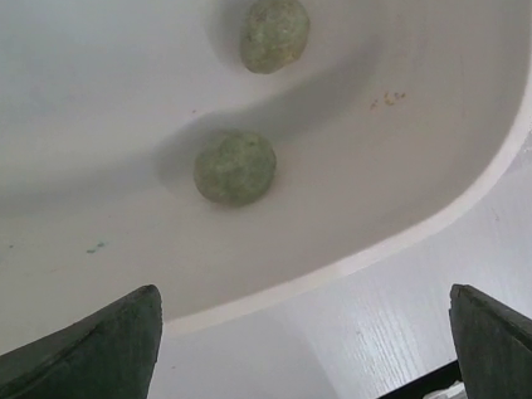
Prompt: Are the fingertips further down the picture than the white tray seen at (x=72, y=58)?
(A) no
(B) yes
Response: B

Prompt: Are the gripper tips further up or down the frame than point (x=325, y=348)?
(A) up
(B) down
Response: A

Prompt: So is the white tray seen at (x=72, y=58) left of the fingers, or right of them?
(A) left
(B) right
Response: A

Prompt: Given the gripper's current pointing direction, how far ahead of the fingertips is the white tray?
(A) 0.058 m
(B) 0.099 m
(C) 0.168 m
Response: B

